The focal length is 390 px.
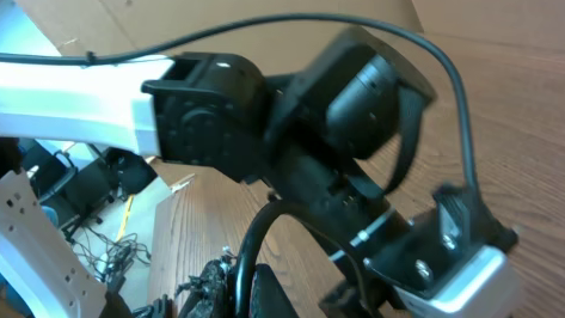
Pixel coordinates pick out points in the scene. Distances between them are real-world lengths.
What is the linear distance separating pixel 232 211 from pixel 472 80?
1.639 ft

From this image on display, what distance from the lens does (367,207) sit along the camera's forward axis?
9.95 inches

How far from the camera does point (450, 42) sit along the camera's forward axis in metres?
0.848

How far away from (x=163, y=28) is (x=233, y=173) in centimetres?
72.5

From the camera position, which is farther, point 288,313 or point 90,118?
point 90,118

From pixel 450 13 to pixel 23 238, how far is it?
0.845 metres

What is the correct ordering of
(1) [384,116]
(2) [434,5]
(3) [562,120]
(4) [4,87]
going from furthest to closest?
1. (2) [434,5]
2. (3) [562,120]
3. (4) [4,87]
4. (1) [384,116]

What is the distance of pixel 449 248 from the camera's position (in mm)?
199

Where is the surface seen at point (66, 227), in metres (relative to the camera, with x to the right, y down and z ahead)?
(-1.969, 0.627, 3.393)

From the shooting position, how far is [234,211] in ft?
2.533

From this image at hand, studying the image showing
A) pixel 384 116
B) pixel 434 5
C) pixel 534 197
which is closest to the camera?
pixel 384 116

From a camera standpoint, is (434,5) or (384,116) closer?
(384,116)

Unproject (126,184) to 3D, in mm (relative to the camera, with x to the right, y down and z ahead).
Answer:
(-1419, 233, 3414)

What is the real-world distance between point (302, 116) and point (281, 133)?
17mm

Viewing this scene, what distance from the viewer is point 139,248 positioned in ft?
8.643

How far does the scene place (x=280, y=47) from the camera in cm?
94.5

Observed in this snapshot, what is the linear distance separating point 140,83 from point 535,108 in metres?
0.548

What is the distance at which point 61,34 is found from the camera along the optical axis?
0.801 metres

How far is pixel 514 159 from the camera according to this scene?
51.4cm

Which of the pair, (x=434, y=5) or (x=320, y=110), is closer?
(x=320, y=110)

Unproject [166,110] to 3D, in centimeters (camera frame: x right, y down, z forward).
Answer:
(-7.1, -3.0, 23.2)

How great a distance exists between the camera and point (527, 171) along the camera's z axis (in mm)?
490

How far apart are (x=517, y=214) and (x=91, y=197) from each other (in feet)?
11.868
